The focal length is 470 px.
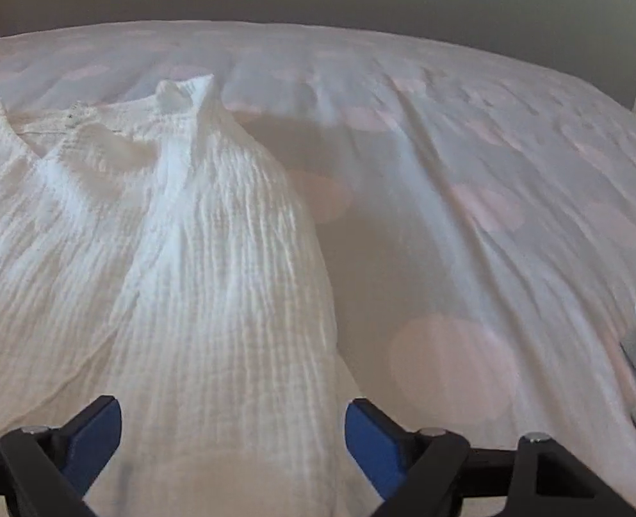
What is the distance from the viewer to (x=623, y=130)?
2.399ft

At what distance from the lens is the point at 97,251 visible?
268 millimetres

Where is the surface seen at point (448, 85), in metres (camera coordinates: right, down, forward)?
(0.209, -0.265, 0.691)

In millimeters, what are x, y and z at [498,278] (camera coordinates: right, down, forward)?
(124, 12, 311)

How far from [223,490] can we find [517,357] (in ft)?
0.58

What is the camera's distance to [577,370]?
25.0 centimetres

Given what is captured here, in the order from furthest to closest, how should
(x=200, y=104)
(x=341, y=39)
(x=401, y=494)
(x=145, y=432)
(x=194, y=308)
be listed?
(x=341, y=39), (x=200, y=104), (x=194, y=308), (x=145, y=432), (x=401, y=494)

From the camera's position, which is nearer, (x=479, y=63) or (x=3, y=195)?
(x=3, y=195)

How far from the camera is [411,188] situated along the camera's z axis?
39.3 centimetres

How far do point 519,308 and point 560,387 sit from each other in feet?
0.21

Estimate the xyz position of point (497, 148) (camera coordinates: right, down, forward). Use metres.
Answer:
(0.204, -0.123, 0.504)

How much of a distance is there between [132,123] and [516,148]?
0.42m

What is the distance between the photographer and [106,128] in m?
0.39

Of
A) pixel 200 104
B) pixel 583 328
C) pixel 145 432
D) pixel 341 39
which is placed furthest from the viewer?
pixel 341 39

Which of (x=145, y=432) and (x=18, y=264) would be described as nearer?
(x=145, y=432)

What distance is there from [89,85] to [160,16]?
1410 mm

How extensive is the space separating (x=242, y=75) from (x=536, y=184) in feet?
1.29

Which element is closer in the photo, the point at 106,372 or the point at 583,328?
the point at 106,372

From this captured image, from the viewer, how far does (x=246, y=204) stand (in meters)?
0.27

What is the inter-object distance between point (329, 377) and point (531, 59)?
211.2 cm

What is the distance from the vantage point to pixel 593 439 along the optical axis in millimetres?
212

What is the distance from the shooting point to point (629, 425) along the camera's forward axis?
0.22 metres

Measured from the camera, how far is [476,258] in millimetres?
324
